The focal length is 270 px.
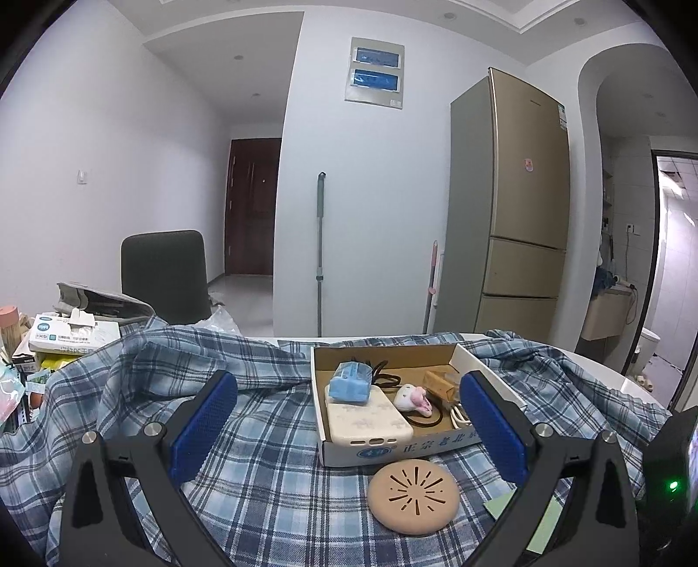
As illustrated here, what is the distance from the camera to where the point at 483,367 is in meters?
0.344

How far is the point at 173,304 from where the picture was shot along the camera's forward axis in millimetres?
879

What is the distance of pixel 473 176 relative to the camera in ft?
3.612

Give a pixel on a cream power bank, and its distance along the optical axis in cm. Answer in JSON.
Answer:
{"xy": [367, 421], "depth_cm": 22.7}

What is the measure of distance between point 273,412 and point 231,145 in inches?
172.52

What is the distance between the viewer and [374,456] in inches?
8.50

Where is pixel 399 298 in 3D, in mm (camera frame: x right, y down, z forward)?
(290, 26, 1523)

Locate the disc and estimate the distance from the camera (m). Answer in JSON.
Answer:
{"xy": [412, 495], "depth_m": 0.173}

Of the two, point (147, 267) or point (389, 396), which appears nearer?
point (389, 396)

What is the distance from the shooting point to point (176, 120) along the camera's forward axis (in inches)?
71.35

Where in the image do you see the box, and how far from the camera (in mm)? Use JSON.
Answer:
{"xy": [393, 449], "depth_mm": 216}

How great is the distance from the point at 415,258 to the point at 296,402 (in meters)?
1.286

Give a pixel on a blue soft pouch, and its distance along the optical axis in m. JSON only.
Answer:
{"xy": [351, 382], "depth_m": 0.271}

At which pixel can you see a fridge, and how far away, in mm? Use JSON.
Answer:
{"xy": [511, 205], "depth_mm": 942}

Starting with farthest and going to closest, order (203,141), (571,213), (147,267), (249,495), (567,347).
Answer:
1. (203,141)
2. (567,347)
3. (571,213)
4. (147,267)
5. (249,495)

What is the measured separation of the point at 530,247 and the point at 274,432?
1.221 metres

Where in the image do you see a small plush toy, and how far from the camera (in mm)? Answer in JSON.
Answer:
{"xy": [412, 397], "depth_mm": 296}

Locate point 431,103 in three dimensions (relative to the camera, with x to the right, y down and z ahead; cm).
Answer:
(48.6, -113.0, 123.2)

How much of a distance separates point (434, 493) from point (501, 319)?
1.105m

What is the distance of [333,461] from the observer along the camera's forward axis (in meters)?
0.211

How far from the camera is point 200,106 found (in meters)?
2.194

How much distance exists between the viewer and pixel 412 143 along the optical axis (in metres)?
1.300

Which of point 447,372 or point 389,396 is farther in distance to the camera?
point 447,372
